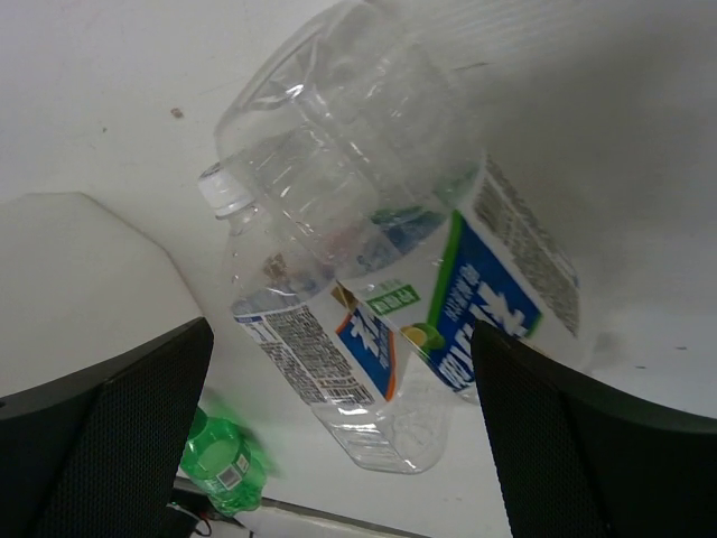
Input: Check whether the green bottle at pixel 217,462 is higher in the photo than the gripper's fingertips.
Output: no
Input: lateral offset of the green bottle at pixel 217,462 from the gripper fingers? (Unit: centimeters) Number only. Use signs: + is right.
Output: -12.9
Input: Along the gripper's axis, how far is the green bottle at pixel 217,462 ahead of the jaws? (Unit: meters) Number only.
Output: 0.043
